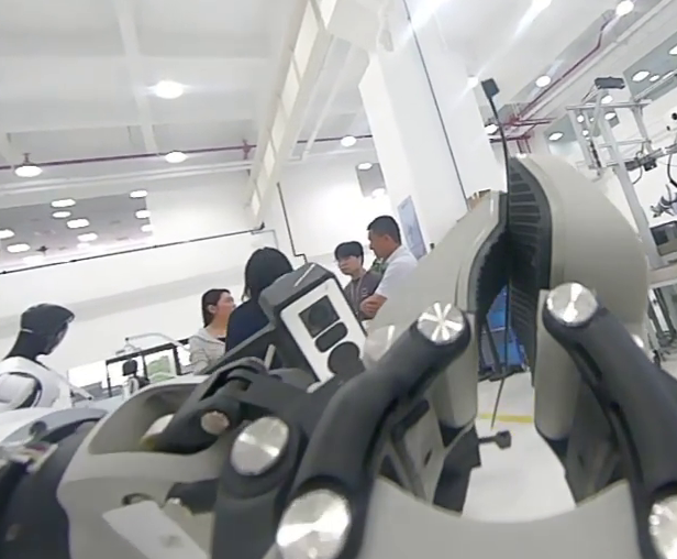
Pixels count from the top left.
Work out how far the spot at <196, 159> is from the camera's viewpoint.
about 6.94m

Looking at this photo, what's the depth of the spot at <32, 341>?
about 2.87m

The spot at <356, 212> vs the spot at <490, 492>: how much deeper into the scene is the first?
about 4.04m

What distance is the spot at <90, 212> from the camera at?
about 7.18m

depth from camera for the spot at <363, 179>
about 6.70m

